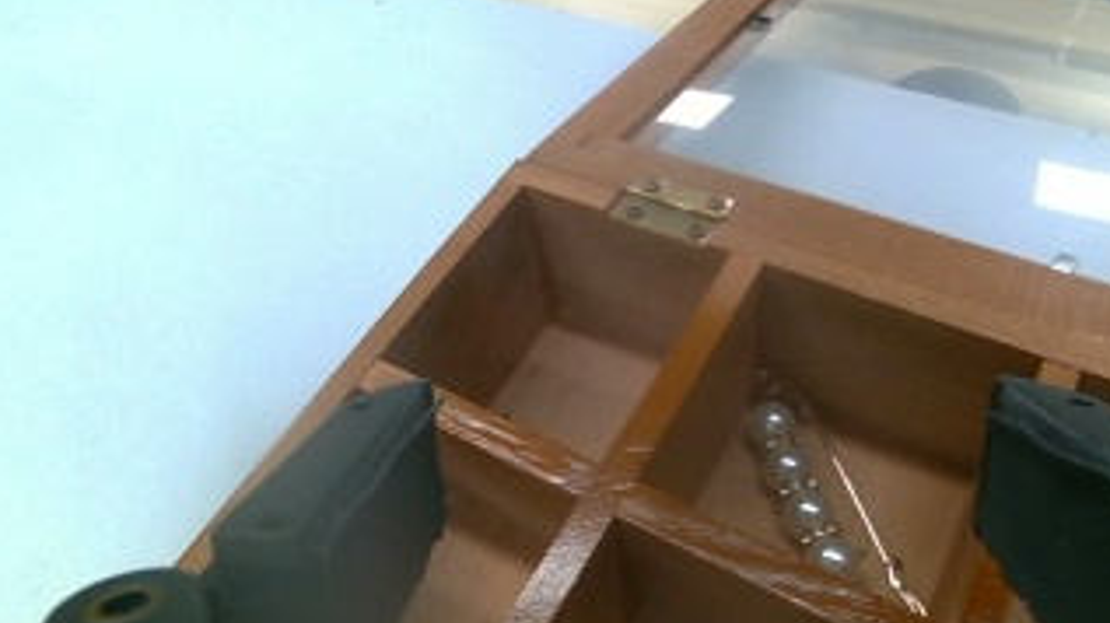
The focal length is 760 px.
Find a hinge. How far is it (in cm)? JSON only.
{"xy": [674, 208], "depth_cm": 17.3}
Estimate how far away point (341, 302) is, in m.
0.24
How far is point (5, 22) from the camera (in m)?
0.36
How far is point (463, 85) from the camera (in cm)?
28.5
